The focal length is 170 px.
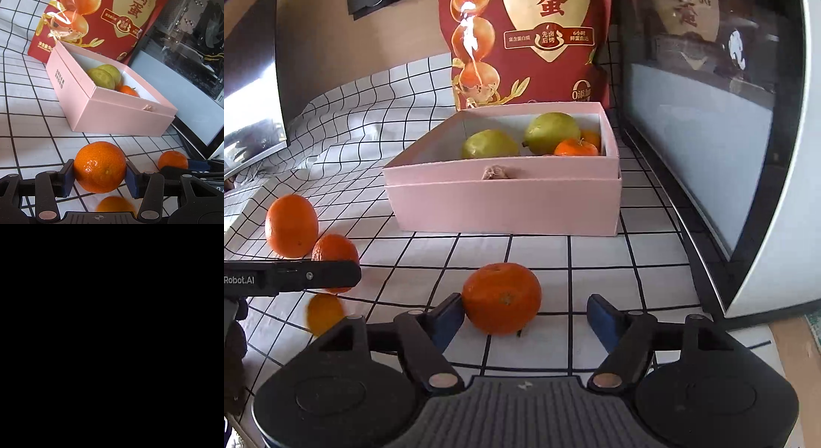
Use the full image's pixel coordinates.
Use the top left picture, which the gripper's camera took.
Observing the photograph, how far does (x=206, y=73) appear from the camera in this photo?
410mm

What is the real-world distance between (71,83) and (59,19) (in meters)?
0.198

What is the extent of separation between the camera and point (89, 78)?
201 mm

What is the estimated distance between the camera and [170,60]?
18.76 inches

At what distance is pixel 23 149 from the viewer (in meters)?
0.151

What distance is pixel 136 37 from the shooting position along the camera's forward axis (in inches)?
15.89

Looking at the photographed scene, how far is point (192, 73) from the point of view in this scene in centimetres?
42.9

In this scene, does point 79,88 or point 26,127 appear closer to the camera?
point 26,127

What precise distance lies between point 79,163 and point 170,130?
1.081ft

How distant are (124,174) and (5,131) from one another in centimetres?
12.8

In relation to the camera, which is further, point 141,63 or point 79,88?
point 141,63

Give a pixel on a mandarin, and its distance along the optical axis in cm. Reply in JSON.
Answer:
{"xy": [99, 167], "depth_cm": 11.4}

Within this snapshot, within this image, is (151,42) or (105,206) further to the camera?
(151,42)

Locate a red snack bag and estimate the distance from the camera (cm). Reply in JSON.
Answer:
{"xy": [105, 9], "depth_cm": 33.7}

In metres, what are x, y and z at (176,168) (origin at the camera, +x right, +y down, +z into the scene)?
(0.085, 0.072, 0.207)

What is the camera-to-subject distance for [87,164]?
0.380 feet

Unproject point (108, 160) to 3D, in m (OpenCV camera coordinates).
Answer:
(-0.002, 0.034, 0.117)

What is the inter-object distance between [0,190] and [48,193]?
0.028m

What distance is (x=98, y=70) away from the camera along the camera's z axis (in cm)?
29.2
